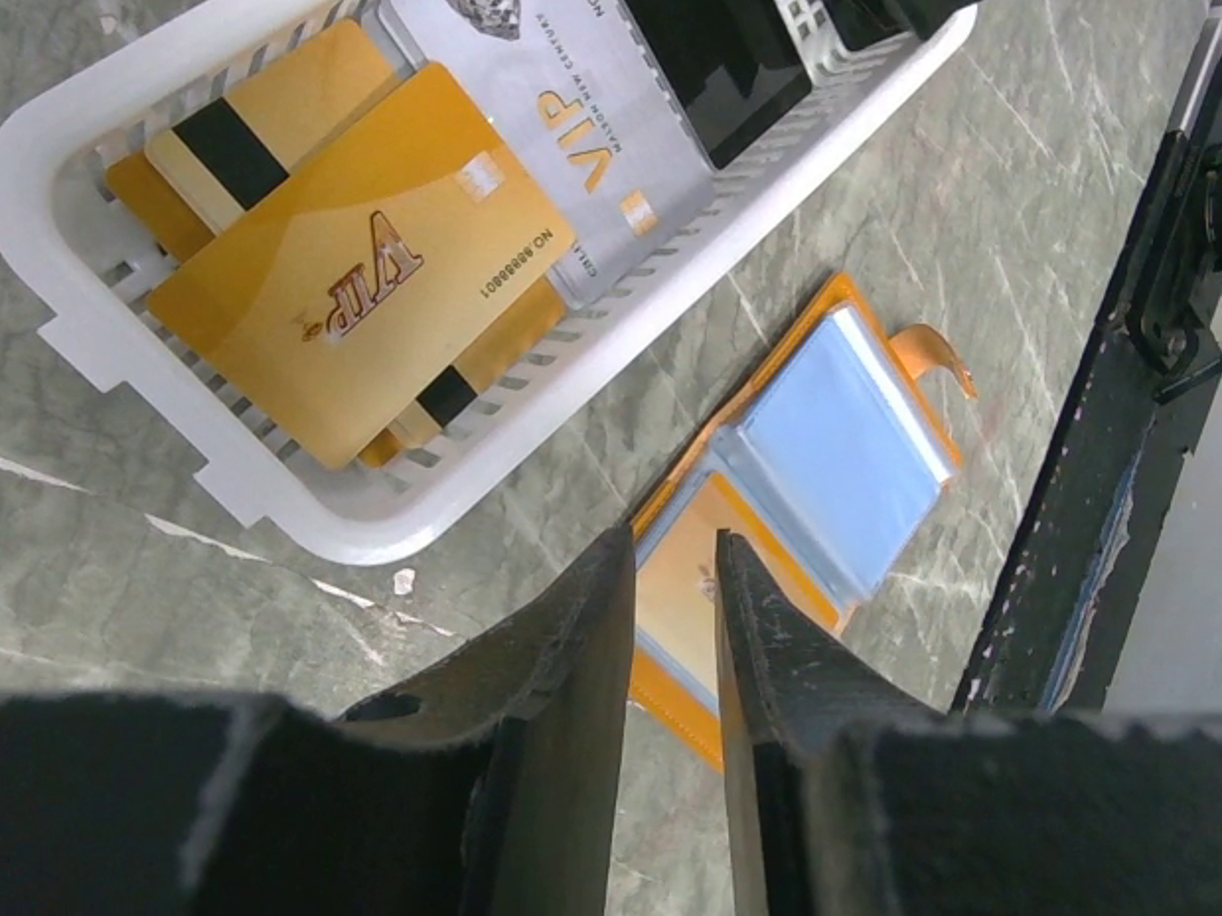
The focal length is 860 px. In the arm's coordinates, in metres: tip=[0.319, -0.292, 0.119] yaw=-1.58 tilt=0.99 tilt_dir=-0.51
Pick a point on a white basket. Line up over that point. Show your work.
White basket: pixel (364, 516)
Spot straight below the gripper: (459, 490)
Gap right in the picture ≈ -0.035 m
Gap up in the picture ≈ 0.000 m
Picture right, in the arm's axes = (cos(yaw), sin(yaw)) = (cos(-1.58), sin(-1.58)) = (-0.009, -1.000)
Picture up, in the arm's axes = (-sin(yaw), cos(yaw)) = (1.000, -0.009)
Move = gap right × picture right + gap up × picture up = -0.035 × (-0.009, -1.000) + 0.000 × (1.000, -0.009) = (0.000, 0.035) m
Target = tip + move = (0.319, -0.292) + (0.000, 0.035) = (0.319, -0.257) m
Length of the move = √(0.000² + 0.035²) = 0.035 m
Lined up already (within 0.02 m)? 0.035 ≥ 0.02, so no
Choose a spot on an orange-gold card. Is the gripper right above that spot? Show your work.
Orange-gold card: pixel (336, 299)
Spot straight below the gripper: (459, 490)
Gap right in the picture ≈ -0.037 m
Gap up in the picture ≈ 0.048 m
Picture right, in the arm's axes = (cos(yaw), sin(yaw)) = (cos(-1.58), sin(-1.58)) = (-0.009, -1.000)
Picture up, in the arm's axes = (-sin(yaw), cos(yaw)) = (1.000, -0.009)
Move = gap right × picture right + gap up × picture up = -0.037 × (-0.009, -1.000) + 0.048 × (1.000, -0.009) = (0.048, 0.037) m
Target = tip + move = (0.319, -0.292) + (0.048, 0.037) = (0.367, -0.255) m
Length of the move = √(0.048² + 0.037²) = 0.061 m
Lined up (within 0.02 m)? 0.061 ≥ 0.02, so no
